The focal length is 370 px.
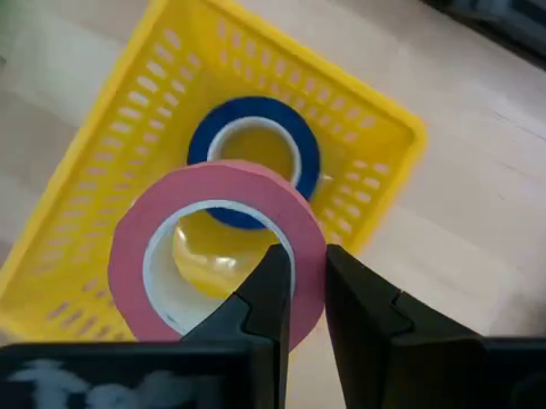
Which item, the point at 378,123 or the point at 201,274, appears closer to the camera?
the point at 378,123

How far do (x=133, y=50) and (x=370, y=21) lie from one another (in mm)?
123

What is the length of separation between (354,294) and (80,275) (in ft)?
0.510

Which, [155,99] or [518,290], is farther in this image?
[518,290]

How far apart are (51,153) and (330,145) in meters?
0.146

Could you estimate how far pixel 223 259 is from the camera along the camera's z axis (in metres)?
0.198

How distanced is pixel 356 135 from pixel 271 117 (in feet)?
0.132

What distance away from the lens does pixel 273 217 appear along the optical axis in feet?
0.346

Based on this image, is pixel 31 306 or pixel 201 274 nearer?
pixel 31 306

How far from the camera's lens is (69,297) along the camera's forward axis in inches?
6.80

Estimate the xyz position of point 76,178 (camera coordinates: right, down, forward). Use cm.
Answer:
(-7.9, -1.0, 14.9)

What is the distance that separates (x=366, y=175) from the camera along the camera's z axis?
0.167 m

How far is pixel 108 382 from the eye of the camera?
0.111 feet

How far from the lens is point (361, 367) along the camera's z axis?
7.4 centimetres

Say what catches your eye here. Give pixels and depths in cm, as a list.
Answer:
- yellow basket [98, 216]: 17.9 cm
- red tape roll [214, 250]: 19.7 cm

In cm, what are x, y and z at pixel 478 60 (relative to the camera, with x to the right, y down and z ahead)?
(10.9, -7.7, 19.4)

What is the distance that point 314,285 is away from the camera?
106 millimetres

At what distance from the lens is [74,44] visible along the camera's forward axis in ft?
0.622
